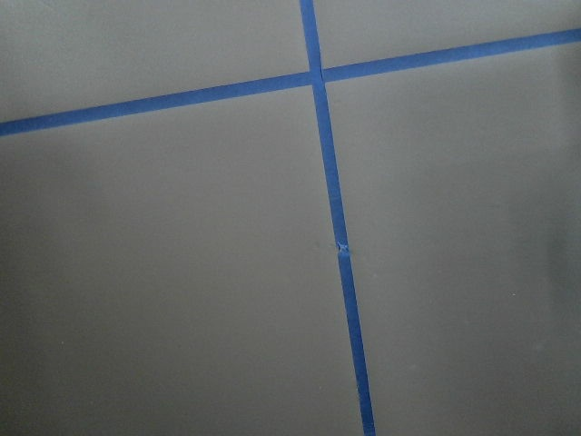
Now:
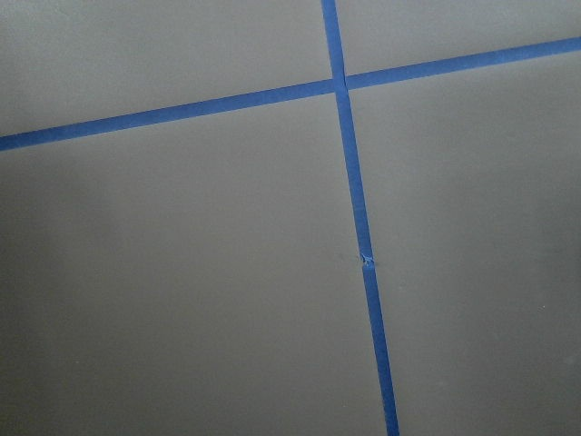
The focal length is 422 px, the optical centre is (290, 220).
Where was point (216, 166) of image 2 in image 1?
[196, 156]
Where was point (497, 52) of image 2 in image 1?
[470, 46]
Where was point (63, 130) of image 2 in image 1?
[47, 119]
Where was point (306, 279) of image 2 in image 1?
[283, 266]
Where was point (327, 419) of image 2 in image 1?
[303, 400]
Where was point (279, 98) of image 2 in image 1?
[257, 90]
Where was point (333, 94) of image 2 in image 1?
[310, 87]
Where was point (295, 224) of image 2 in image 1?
[273, 213]
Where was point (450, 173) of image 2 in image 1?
[424, 164]
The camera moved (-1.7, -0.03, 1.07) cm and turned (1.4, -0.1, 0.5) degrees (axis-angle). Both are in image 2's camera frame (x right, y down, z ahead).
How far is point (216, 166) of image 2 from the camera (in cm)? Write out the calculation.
Match in image 1: (196, 156)
Lens distortion: small
Corrected for the turn = (196, 156) rotated by (-1.4, 0.1, -0.5) degrees = (197, 167)
Shift in x = 197 − 216 = -19 px
Pixels from centre = 197 − 290 = -93 px
Depth = (focal length × move right − pixels from centre × move ahead) ÷ shift = (422 × (-1.7) − (-93) × 1.07) ÷ (-19) = (-717.4 − (-99.51)) ÷ (-19) = -617.89 ÷ (-19) = 32.5 cm
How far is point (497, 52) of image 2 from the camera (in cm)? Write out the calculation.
Match in image 1: (470, 46)
Lens distortion: small
Corrected for the turn = (470, 46) rotated by (-1.4, 0.1, -0.5) degrees = (468, 56)
Shift in x = 468 − 497 = -29 px
Pixels from centre = 468 − 290 = 178 px
Depth = (focal length × move right − pixels from centre × move ahead) ÷ shift = (422 × (-1.7) − 178 × 1.07) ÷ (-29) = (-717.4 − 190.46) ÷ (-29) = -907.86 ÷ (-29) = 31.3 cm
